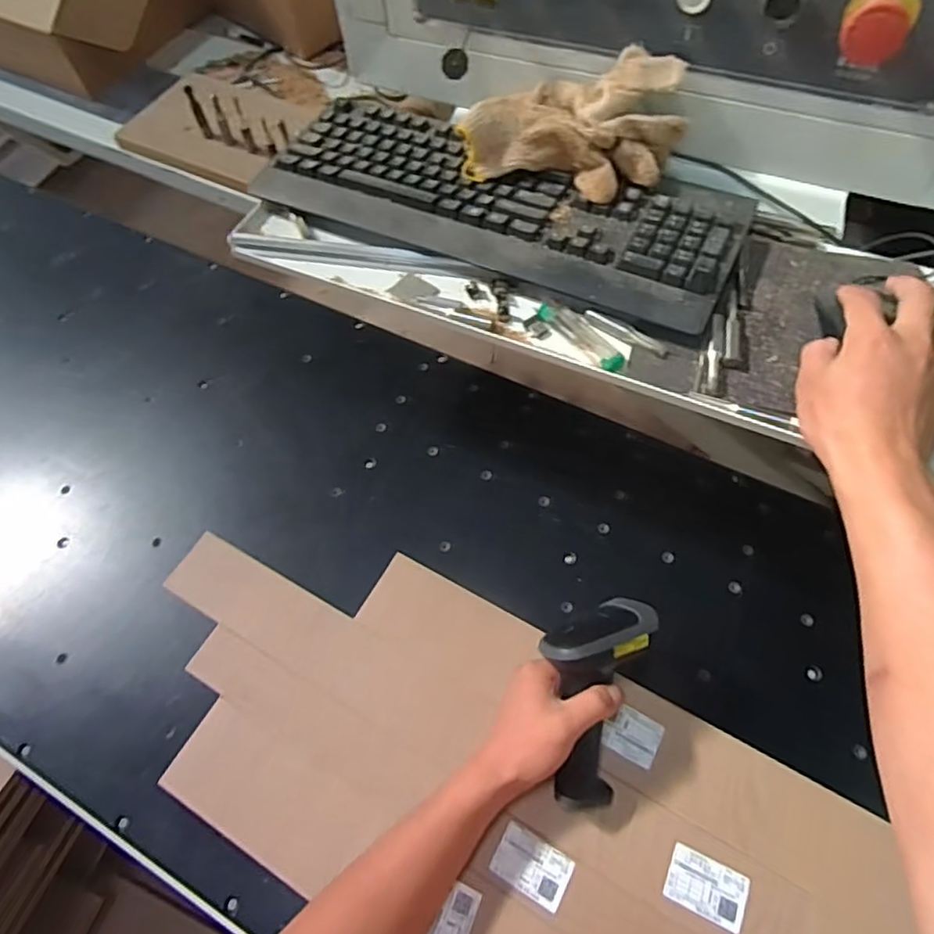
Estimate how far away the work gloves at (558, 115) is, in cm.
54.9
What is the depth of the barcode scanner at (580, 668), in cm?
51.8
